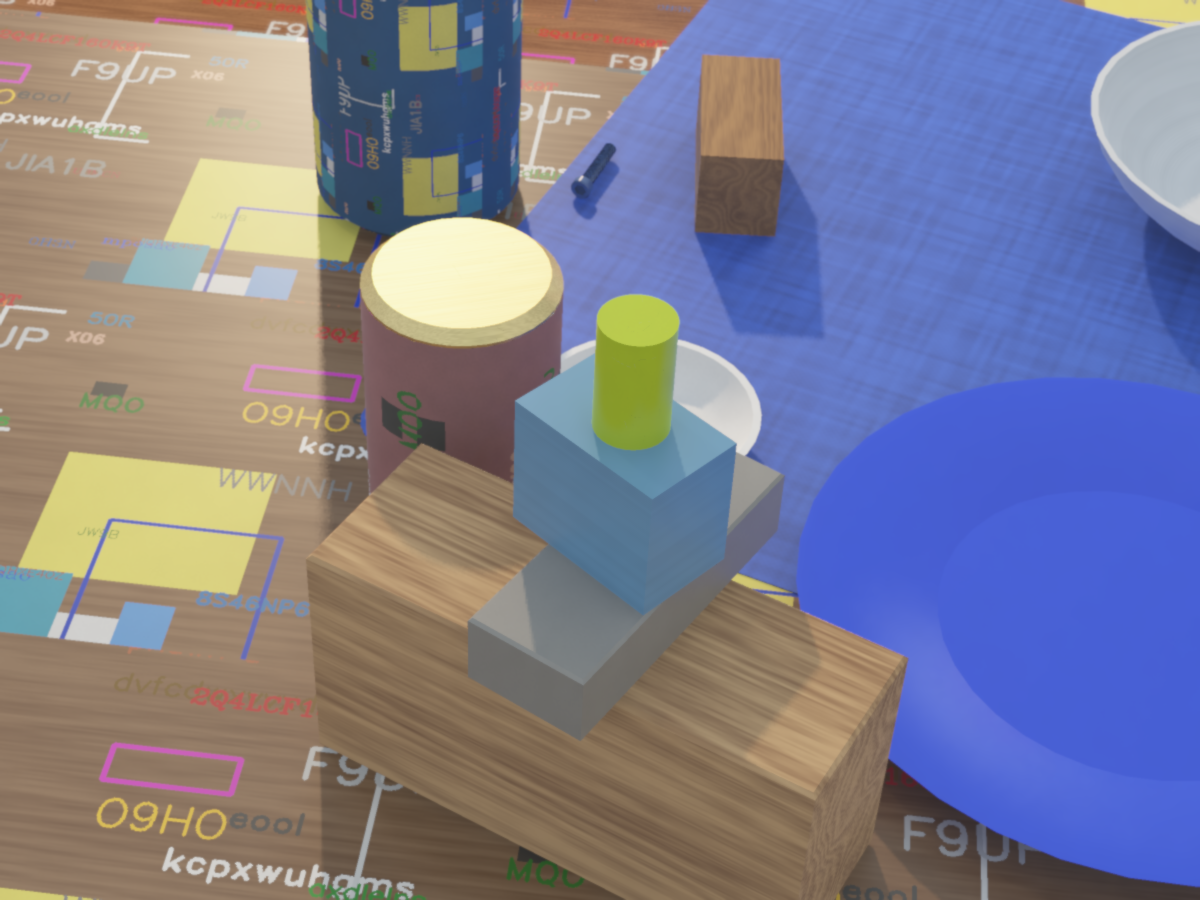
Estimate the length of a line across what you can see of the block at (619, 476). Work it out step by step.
Real size: about 7.4 cm
Opposite edges: (518, 399), (723, 555)
Size in pixels = sqrt((723 - 518)^2 + (555 - 399)^2) = 258 px
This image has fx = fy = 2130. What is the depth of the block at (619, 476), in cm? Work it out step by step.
Depth = focal length * real size / size in pixels = 2130 * 7.4 / 258 = 61.1 cm
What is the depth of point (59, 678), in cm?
71.7
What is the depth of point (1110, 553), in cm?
77.5
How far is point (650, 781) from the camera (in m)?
0.615
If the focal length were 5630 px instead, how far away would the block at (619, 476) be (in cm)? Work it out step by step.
Depth = focal length * real size / size in pixels = 5630 * 7.4 / 258 = 161.5 cm
